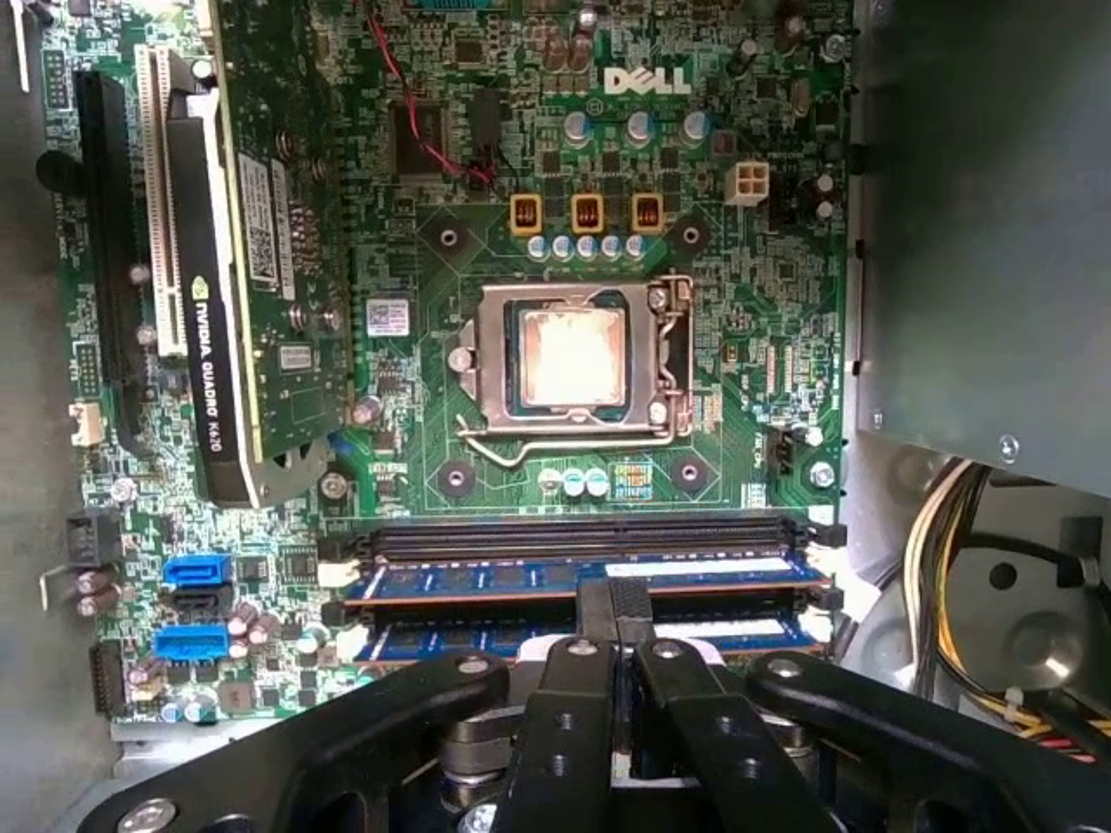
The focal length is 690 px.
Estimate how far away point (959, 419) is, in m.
0.175
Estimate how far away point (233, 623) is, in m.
0.221
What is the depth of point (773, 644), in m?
0.196
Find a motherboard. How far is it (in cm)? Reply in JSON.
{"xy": [448, 268], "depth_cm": 21.3}
